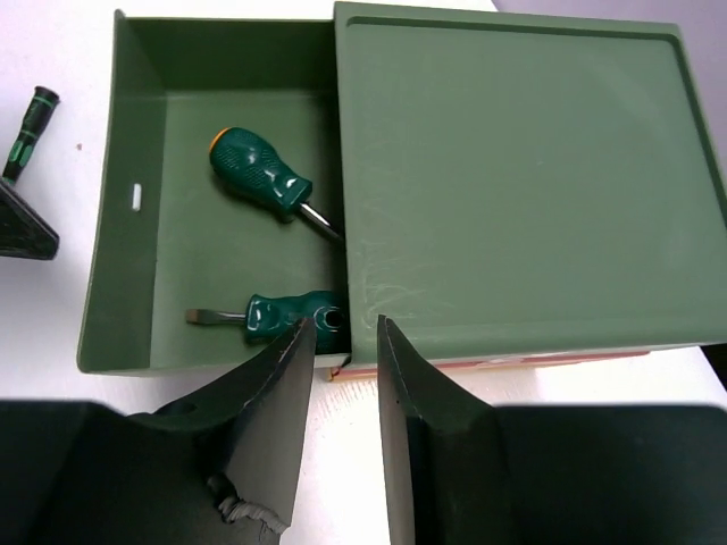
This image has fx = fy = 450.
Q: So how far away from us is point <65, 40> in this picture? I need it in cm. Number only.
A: 44.8
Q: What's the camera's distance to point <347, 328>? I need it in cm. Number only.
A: 21.7
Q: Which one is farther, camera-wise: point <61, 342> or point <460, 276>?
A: point <61, 342>
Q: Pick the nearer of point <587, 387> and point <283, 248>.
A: point <283, 248>
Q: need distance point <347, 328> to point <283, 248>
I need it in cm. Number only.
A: 7.3
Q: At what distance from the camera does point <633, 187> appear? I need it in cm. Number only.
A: 22.3
